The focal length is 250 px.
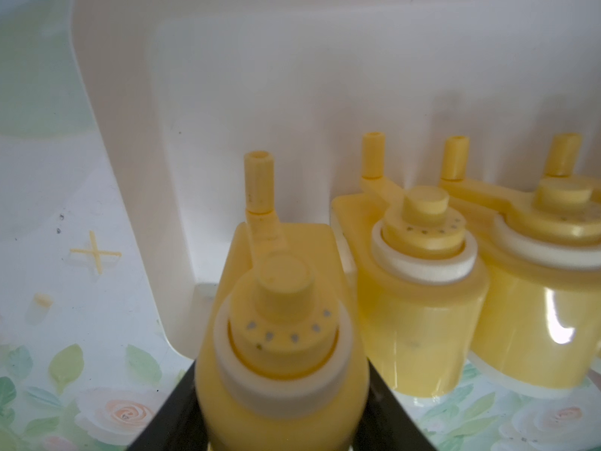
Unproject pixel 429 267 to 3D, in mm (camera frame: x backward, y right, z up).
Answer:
(-86, 41, -13)

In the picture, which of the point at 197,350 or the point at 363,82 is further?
the point at 197,350

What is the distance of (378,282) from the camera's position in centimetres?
9.1

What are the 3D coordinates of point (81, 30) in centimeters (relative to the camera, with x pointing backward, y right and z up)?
(-11.4, -10.8, 9.0)

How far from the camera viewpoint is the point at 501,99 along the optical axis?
147 millimetres

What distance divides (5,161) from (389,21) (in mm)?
226

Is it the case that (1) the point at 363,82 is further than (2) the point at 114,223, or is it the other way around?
(2) the point at 114,223

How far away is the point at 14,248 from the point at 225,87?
0.178 metres

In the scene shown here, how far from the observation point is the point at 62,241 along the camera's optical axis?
159mm

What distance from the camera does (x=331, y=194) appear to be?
0.160m

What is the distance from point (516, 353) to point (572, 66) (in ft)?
0.473

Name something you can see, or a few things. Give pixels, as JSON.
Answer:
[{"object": "yellow pencil sharpener", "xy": [281, 350]}]

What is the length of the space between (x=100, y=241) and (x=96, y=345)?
3.84 inches

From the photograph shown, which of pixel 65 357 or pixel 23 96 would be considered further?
pixel 65 357

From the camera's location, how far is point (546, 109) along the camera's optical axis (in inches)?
5.95

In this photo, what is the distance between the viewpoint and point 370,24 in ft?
0.413

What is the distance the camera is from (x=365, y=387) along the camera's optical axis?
0.230ft

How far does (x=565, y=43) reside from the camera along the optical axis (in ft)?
0.453
